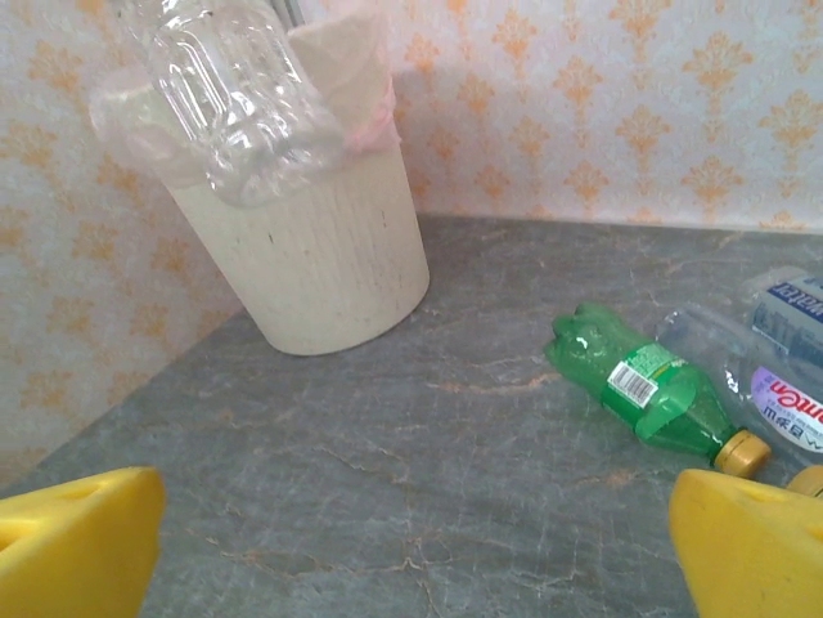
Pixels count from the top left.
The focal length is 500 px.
[request] Numbering the items starting from the image's right edge, which gets number 1, the liner at pixel (368,77) or the green bottle at pixel (643,380)?
(a) the green bottle
(b) the liner
[reply] a
[request] The green bottle at pixel (643,380) would fall on which page of a book spread, right or left, if the image is printed mirrored?
(a) left
(b) right
[reply] a
[request] Suppose the picture were reflected as in a mirror. Where would the liner at pixel (368,77) sit relative to the gripper, right or left?
(a) right
(b) left
[reply] a
